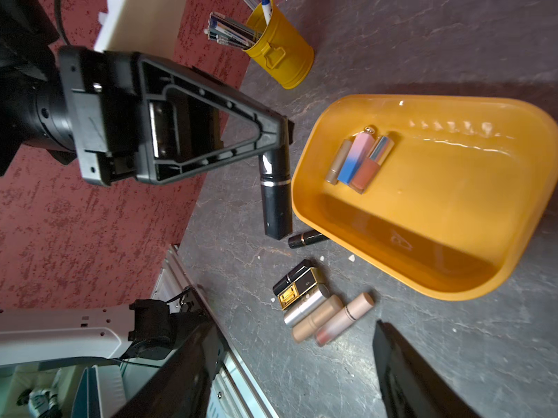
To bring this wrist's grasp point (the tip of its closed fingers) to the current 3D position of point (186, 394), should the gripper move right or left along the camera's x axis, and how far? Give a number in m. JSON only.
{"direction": "left", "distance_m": 0.035}

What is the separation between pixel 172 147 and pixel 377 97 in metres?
0.232

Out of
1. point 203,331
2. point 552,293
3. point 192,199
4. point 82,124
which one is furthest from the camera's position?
point 192,199

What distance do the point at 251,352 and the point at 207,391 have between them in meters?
0.355

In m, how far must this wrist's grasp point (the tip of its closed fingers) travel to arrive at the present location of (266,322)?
0.331

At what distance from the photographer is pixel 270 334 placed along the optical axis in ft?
1.272

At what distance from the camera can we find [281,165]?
0.147 meters

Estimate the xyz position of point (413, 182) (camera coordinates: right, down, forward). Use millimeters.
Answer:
(164, -30, 276)

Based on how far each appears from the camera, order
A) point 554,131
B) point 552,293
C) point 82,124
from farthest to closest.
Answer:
point 552,293, point 554,131, point 82,124

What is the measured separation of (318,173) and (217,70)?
524mm

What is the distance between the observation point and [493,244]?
0.696 ft

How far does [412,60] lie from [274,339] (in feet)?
1.438

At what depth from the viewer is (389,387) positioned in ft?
0.268

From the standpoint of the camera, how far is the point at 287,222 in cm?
16.0

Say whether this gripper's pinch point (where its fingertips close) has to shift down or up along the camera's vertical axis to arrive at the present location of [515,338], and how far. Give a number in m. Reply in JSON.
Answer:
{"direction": "down", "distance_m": 0.055}

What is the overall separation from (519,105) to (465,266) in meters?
0.139

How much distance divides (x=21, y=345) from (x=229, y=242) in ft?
1.034

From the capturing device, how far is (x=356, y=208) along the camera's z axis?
0.323 metres

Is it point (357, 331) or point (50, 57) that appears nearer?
point (50, 57)

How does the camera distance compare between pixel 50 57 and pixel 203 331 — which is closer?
pixel 203 331

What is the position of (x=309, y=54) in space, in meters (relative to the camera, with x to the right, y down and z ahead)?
(0.062, -0.287, 0.457)

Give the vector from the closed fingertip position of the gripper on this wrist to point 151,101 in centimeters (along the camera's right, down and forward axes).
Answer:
(-7.4, -10.3, 3.4)

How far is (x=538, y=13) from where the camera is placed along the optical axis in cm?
22.6

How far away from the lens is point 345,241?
25.4 cm

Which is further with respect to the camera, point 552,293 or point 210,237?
point 210,237

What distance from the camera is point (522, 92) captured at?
0.222 metres

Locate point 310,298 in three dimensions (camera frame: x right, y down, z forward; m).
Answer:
(0.044, 0.114, 0.323)
